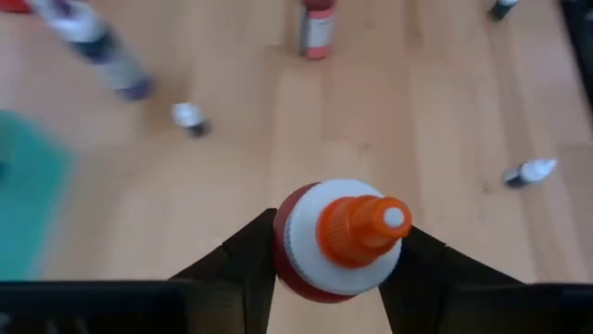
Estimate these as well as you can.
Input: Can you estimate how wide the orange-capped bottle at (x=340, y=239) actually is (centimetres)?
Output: 3.5 centimetres
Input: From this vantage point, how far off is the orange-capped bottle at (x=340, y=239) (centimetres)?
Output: 6.4 centimetres
